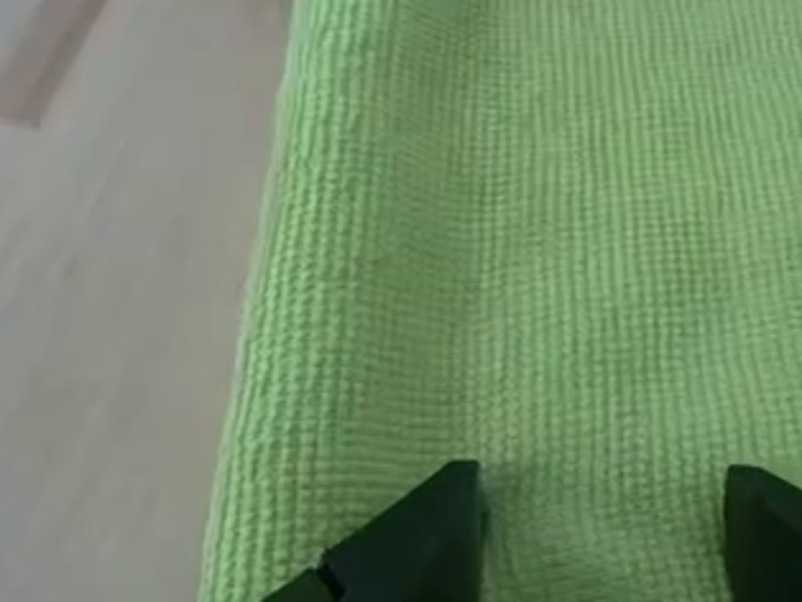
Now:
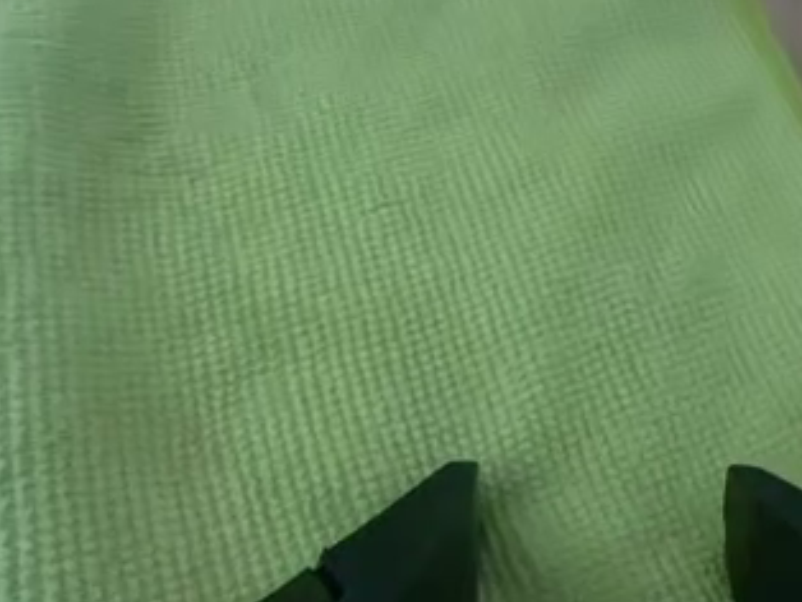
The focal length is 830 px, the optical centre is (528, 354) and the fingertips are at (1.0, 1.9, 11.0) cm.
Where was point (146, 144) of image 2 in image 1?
[479, 32]
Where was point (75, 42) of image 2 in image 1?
out of view
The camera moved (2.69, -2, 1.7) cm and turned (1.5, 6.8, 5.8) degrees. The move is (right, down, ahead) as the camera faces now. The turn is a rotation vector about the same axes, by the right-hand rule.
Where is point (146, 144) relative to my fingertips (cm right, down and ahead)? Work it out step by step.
Match in image 1: (479, 32)
Lens distortion: small
Without the rotation = (479, 32) rotated by (-1.5, -6.8, -5.8) degrees = (348, 63)
Parallax in x = 348 - 146 = 202 px
Pixels from centre = 348 - 528 = -180 px
Depth = (focal length * move right - pixels from centre * move ahead) / parallax = (830 * 2.69 - (-180) * 1.7) / 202 = (2232.7 - (-306)) / 202 = 2538.7 / 202 = 12.6 cm
Right of the camera = (x - centre x) * depth / focal length = (146 - 528) * 12.6 / 830 = -5.8 cm
Down from the camera = (y - centre y) * depth / focal length = (144 - 354) * 12.6 / 830 = -3.2 cm
From the fingertips = (right, down, depth) - fingertips = (-5.8, -3.2, 12.6) - (1.0, 1.9, 11.0) = (-6.8, -5.1, 1.6) cm
Between the fingers? no
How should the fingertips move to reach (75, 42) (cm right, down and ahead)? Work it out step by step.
Match in image 1: out of view, so can't triangulate
Depth by eye ≈ 13.7 cm
Right of the camera = (x - centre x) * depth / focal length = (75 - 528) * 13.7 / 830 = -7.5 cm
Down from the camera = (y - centre y) * depth / focal length = (42 - 354) * 13.7 / 830 = -5.1 cm
From the fingertips = (right, down, depth) - fingertips = (-7.5, -5.1, 13.7) - (1.0, 1.9, 11.0) = (-8.5, -7.0, 2.7) cm
Between the fingers? no
